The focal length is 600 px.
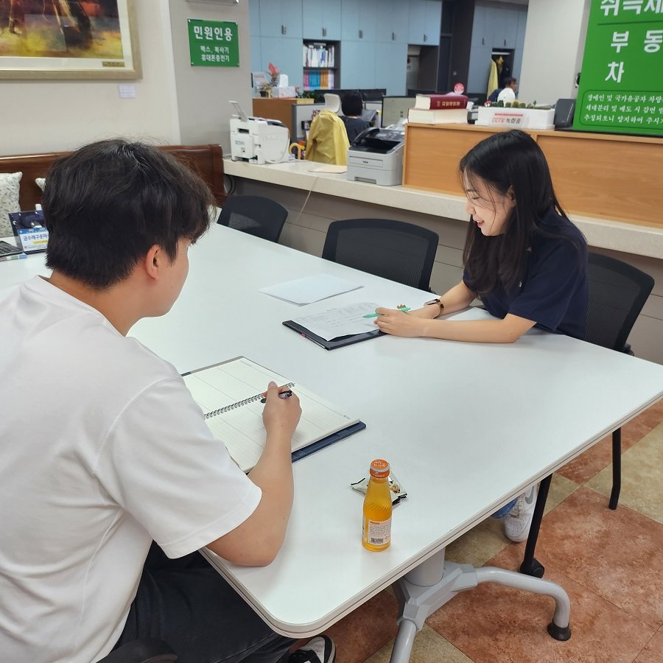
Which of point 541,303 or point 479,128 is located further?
point 479,128

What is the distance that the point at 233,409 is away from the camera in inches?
48.1

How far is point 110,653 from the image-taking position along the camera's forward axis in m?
0.79

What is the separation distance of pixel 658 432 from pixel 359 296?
1456 millimetres

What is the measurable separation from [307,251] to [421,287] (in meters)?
2.06

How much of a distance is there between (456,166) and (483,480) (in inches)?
86.3

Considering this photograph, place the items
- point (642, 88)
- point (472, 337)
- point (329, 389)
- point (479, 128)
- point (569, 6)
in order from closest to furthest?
point (329, 389), point (472, 337), point (642, 88), point (479, 128), point (569, 6)

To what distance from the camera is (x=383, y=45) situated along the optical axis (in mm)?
9352

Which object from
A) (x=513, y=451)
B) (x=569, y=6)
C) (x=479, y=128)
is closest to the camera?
(x=513, y=451)

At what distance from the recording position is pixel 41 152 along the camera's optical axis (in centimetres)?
368

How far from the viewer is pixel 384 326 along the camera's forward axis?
1.65 metres

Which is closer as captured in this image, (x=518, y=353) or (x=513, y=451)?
(x=513, y=451)

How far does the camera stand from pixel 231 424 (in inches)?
45.7

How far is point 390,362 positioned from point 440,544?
630 mm

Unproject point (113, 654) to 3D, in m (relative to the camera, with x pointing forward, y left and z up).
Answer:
(0.76, 0.28, -0.41)

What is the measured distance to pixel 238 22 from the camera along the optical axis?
163 inches

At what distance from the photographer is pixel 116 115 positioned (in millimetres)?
3910

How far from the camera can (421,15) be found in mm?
9594

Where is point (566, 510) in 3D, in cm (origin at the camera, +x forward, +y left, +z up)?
(202, -79, -60)

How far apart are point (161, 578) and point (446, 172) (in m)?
2.44

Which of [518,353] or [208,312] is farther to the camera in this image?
[208,312]

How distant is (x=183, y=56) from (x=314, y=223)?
1.40 m

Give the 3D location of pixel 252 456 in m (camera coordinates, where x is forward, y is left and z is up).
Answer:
(1.06, 0.14, -0.22)
